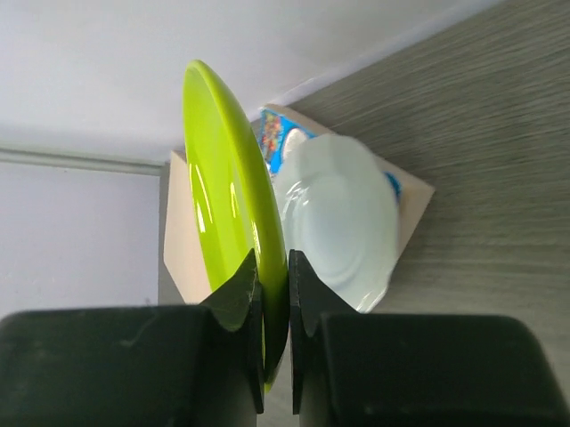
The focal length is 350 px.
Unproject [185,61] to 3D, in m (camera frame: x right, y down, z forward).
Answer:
(-0.088, -0.132, 0.302)

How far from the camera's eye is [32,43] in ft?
0.893

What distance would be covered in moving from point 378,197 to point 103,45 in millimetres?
245

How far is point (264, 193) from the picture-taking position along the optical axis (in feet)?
0.330

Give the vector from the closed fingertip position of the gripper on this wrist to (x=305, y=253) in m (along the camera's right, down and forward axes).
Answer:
(0.020, 0.016, 0.151)

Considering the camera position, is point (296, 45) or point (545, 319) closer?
point (545, 319)

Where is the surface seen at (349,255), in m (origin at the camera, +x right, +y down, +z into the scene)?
(0.046, 0.031, 0.255)

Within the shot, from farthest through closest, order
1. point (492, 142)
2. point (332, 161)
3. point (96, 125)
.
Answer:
point (96, 125) > point (332, 161) > point (492, 142)

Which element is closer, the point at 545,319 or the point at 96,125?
the point at 545,319

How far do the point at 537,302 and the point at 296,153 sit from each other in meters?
0.198

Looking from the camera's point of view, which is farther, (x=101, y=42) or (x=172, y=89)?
(x=172, y=89)

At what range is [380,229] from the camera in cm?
22.5

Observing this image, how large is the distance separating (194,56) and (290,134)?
0.347ft

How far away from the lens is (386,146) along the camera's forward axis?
26.9 cm

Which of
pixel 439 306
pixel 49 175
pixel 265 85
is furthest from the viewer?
pixel 49 175

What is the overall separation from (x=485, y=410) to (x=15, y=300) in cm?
79.3

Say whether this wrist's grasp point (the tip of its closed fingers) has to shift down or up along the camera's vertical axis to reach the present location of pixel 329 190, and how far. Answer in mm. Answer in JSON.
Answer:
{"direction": "up", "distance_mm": 36}

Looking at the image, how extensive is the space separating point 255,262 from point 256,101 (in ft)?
1.027

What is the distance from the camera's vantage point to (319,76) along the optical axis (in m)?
0.327

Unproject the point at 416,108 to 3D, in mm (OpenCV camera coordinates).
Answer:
(93, -75, 249)

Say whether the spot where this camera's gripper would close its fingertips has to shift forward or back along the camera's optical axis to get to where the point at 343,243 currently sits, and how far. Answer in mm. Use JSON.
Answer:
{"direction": "forward", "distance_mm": 112}

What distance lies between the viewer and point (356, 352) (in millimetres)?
31

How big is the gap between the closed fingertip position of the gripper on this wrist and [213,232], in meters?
0.084

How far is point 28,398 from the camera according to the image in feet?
0.095

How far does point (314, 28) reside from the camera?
9.85 inches

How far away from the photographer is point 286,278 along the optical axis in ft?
0.342

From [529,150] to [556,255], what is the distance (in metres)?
0.058
